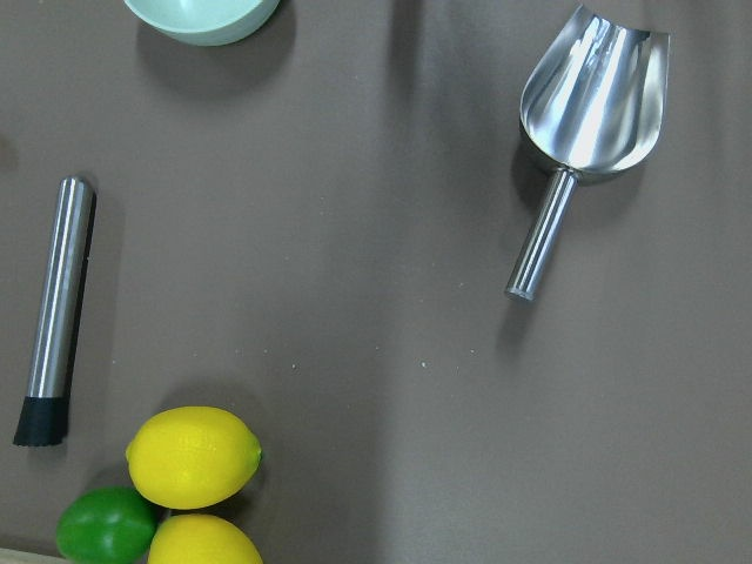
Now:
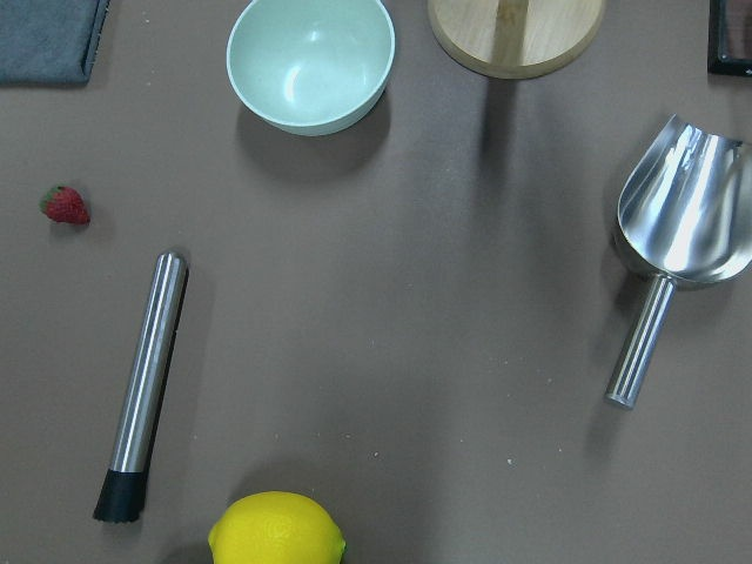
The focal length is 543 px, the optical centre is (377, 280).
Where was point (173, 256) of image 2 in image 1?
[76, 180]
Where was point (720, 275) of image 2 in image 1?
[621, 166]
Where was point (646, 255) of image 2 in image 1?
[550, 151]
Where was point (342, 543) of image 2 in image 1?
[258, 449]
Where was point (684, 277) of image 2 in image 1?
[588, 170]
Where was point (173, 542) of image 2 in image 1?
[99, 463]
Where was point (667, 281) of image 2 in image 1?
[569, 175]
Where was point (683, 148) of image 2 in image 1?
[589, 42]
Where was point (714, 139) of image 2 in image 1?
[623, 32]
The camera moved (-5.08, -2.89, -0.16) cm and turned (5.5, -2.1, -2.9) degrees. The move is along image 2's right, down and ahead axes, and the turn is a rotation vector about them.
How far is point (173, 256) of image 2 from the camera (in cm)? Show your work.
Same point in image 1: (76, 180)
Lens distortion: small
With the camera's turn undone = (76, 180) rotated by (-5.5, 2.1, 2.9) degrees = (109, 220)
Parallax in x = 109 - 173 = -64 px
Pixels from centre = 109 - 377 = -268 px
Depth = (focal length × move right - pixels from centre × move ahead) / parallax = (543 × (-5.08) - (-268) × (-0.16)) / (-64) = (-2758.44 - 42.88) / (-64) = -2801.32 / (-64) = 43.8 cm
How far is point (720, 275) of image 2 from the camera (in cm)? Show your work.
Same point in image 1: (621, 166)
Lens distortion: small
With the camera's turn undone = (621, 166) rotated by (-5.5, 2.1, 2.9) degrees = (646, 231)
Parallax in x = 646 - 720 = -74 px
Pixels from centre = 646 - 377 = 269 px
Depth = (focal length × move right - pixels from centre × move ahead) / parallax = (543 × (-5.08) - 269 × (-0.16)) / (-74) = (-2758.44 - (-43.04)) / (-74) = -2715.4 / (-74) = 36.7 cm
